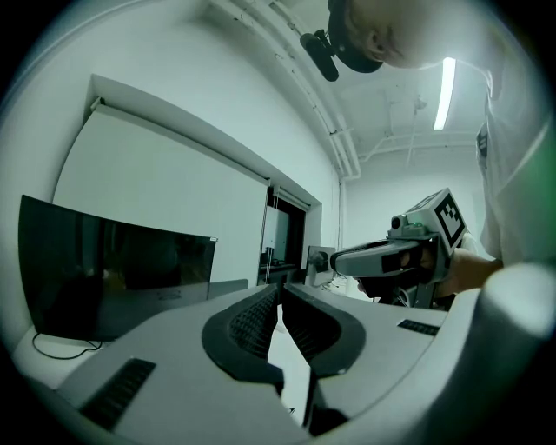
Operator: Tell me the distance from the camera to the spot at x=207, y=149.
Robot: 0.720 metres
Operator: Out of the spot at x=236, y=240 and the spot at x=183, y=263, which one is the farther away?
Robot: the spot at x=236, y=240
Operator: How far off is the spot at x=183, y=263 from the spot at x=363, y=237?
Robot: 3.055 metres
